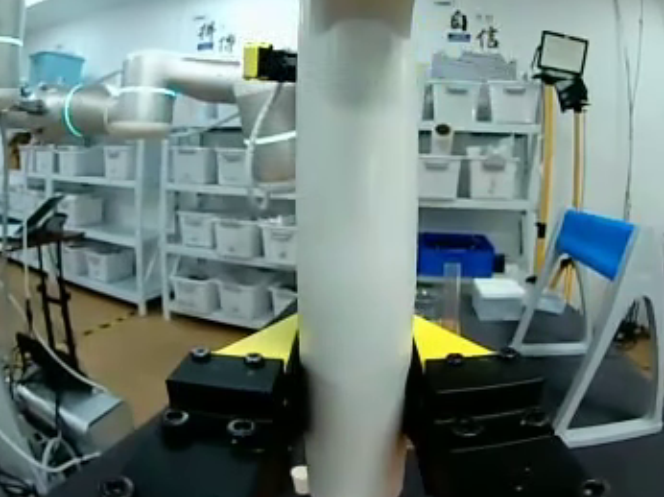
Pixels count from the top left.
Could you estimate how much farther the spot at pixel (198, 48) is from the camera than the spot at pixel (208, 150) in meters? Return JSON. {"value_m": 0.43}
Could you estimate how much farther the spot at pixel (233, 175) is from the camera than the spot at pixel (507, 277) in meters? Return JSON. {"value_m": 0.33}
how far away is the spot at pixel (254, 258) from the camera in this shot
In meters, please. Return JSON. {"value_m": 2.40}
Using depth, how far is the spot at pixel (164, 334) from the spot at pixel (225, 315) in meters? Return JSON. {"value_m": 0.44}
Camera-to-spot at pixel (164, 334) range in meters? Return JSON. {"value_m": 2.46}
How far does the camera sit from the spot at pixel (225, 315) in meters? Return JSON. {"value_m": 2.58}
